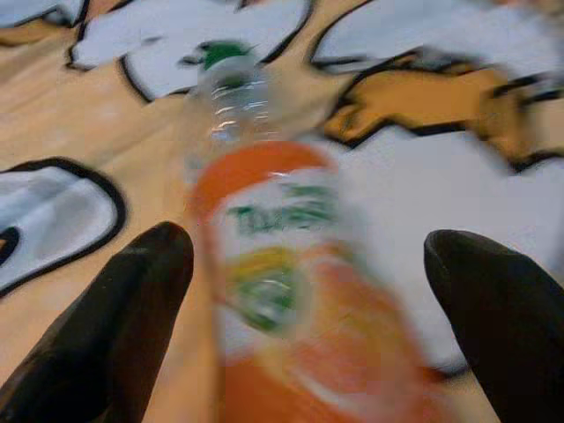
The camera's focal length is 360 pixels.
Compare the surface at 229,86 with the plastic bottle at 282,290: which one is closer to the camera?
(A) the plastic bottle at 282,290
(B) the surface at 229,86
Answer:
(A) the plastic bottle at 282,290
Which of these is closer to the viewer: the surface at 46,167 or the surface at 74,48?
(A) the surface at 74,48
(B) the surface at 46,167
Answer:
(B) the surface at 46,167
How far into the scene is the surface at 489,241, counting from the camera?
(A) 2 centimetres
(B) 8 centimetres
(C) 4 centimetres
Answer:
(B) 8 centimetres
farther from camera: the surface at 505,116 than the surface at 302,44?
(A) Yes
(B) No
Answer:
(B) No
Let me check the distance from the plastic bottle at 282,290 to the surface at 505,116.
(A) 2 centimetres
(B) 14 centimetres
(C) 7 centimetres
(D) 3 centimetres
Answer:
(B) 14 centimetres
At what distance from the camera does the surface at 129,337 appear?
(A) 6 centimetres
(B) 9 centimetres
Answer:
(A) 6 centimetres
